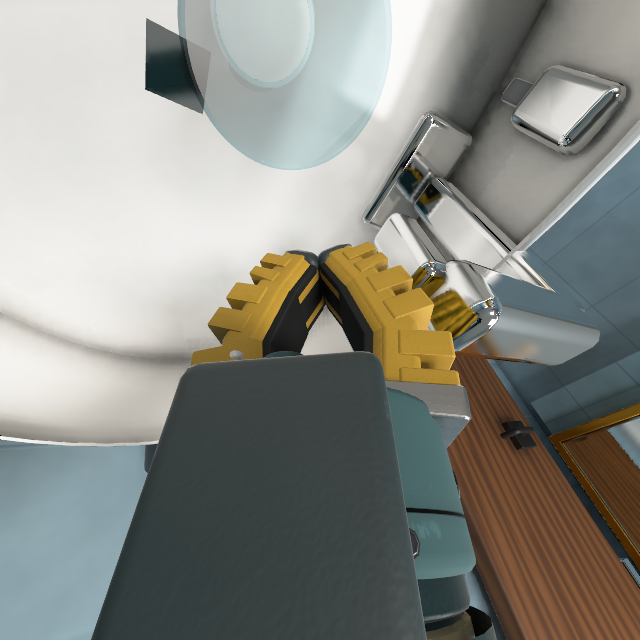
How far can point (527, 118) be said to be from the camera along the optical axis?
0.189m

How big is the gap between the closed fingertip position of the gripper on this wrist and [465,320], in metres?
0.063

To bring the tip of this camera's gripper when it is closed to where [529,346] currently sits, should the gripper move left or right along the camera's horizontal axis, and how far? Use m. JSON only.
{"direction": "right", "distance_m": 0.101}

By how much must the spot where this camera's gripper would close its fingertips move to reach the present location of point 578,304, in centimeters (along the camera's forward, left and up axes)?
(4.0, -15.6, -0.6)

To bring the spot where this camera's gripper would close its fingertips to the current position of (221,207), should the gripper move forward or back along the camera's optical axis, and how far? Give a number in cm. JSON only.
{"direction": "forward", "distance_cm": 12.3}

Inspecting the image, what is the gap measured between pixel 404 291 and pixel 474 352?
5.2 centimetres

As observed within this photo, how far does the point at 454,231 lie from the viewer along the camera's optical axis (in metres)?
0.229

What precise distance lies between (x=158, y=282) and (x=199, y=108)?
17.6 centimetres

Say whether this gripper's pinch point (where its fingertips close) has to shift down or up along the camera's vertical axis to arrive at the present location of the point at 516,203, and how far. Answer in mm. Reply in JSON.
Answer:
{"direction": "up", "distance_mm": 71}

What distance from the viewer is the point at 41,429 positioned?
0.282 m

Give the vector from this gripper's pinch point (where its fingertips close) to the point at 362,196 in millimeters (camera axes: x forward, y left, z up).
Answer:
(143, -41, 106)

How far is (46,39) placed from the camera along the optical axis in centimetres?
15.8

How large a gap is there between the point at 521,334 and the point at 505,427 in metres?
1.219

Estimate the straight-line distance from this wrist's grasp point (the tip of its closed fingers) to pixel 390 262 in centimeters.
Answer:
4.2

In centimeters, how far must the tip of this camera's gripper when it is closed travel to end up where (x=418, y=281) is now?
4.5

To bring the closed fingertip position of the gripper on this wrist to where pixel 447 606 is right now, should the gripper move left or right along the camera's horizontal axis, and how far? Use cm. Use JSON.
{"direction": "right", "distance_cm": 2.1}

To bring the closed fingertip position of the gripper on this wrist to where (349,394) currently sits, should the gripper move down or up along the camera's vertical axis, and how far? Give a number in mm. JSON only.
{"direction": "down", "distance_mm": 25}

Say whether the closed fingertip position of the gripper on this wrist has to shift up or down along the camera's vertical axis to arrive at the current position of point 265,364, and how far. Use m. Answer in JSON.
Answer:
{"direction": "down", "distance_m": 0.022}

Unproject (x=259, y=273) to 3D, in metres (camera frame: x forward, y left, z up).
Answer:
(0.116, 0.025, 0.019)

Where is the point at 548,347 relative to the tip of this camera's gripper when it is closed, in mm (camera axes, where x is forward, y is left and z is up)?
(12, -115, -29)
